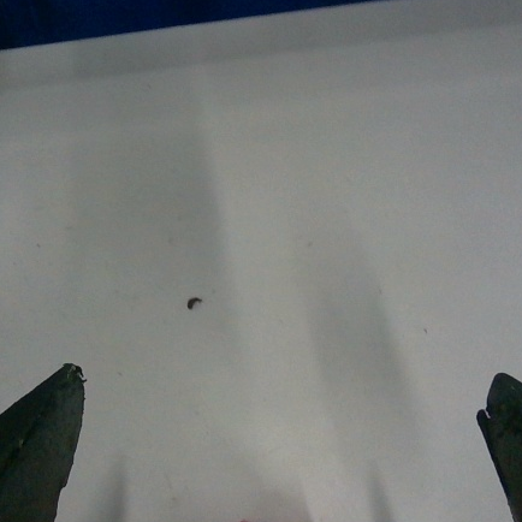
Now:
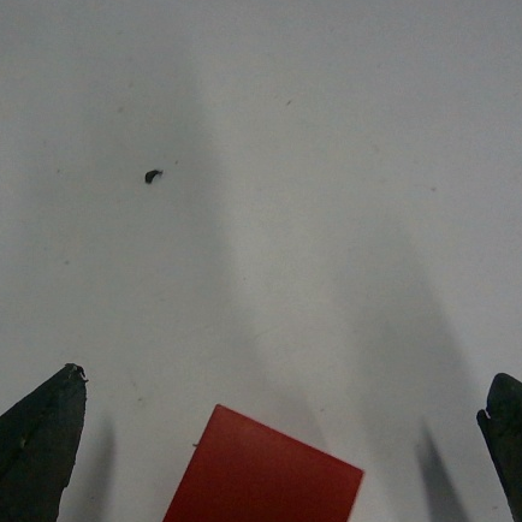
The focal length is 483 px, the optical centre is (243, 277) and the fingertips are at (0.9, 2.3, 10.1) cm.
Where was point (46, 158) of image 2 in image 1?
[107, 279]
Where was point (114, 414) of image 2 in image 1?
[151, 509]
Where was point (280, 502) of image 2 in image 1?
out of view
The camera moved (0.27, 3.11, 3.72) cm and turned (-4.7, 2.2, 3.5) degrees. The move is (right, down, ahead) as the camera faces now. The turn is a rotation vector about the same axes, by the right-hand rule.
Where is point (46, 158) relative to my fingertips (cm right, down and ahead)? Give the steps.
In image 1: (107, 279)
Lens distortion: small
Corrected for the turn = (107, 279) rotated by (4.7, -2.2, -3.5) degrees = (86, 248)
Parallax in y = 248 - 158 = 90 px
Pixels from centre = 248 - 277 = -29 px
Depth = (focal length * move down - pixels from centre * move ahead) / parallax = (483 * 3.11 - (-29) * 3.72) / 90 = (1502.13 - (-107.88)) / 90 = 1610.01 / 90 = 17.9 cm
Right of the camera = (x - centre x) * depth / focal length = (46 - 243) * 17.9 / 483 = -7.3 cm
Down from the camera = (y - centre y) * depth / focal length = (158 - 277) * 17.9 / 483 = -4.4 cm
Offset = (right, down, depth) - fingertips = (-7.3, -4.4, 17.9) - (0.9, 2.3, 10.1) = (-8.2, -6.7, 7.8) cm
Is that point where the fingertips would close? no
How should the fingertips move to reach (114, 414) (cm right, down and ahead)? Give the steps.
In image 1: (151, 509)
Lens distortion: small
Corrected for the turn = (151, 509) rotated by (4.7, -2.2, -3.5) degrees = (148, 469)
Parallax in y = 469 - 414 = 55 px
Pixels from centre = 469 - 277 = 192 px
Depth = (focal length * move down - pixels from centre * move ahead) / parallax = (483 * 3.11 - 192 * 3.72) / 55 = (1502.13 - 714.24) / 55 = 787.89 / 55 = 14.3 cm
Right of the camera = (x - centre x) * depth / focal length = (114 - 243) * 14.3 / 483 = -3.8 cm
Down from the camera = (y - centre y) * depth / focal length = (414 - 277) * 14.3 / 483 = 4.1 cm
Offset = (right, down, depth) - fingertips = (-3.8, 4.1, 14.3) - (0.9, 2.3, 10.1) = (-4.7, 1.8, 4.2) cm
Is that point where the fingertips would close? no
